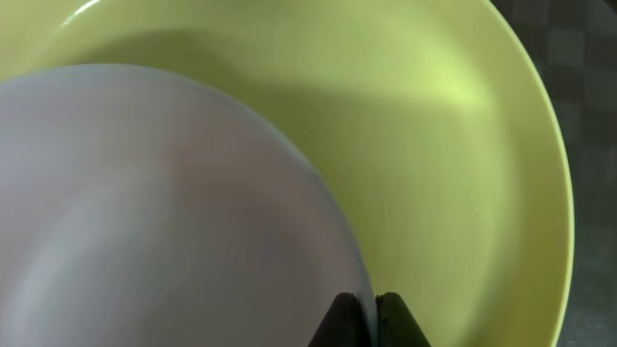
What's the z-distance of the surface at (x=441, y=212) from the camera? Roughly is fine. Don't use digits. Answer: Thirteen centimetres
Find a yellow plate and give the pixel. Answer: (x=468, y=118)
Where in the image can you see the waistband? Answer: Waistband not visible
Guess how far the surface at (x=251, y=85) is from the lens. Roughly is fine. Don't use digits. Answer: Fifteen centimetres
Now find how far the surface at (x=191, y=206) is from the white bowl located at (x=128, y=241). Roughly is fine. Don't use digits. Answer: Two centimetres
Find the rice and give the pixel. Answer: Rice not visible
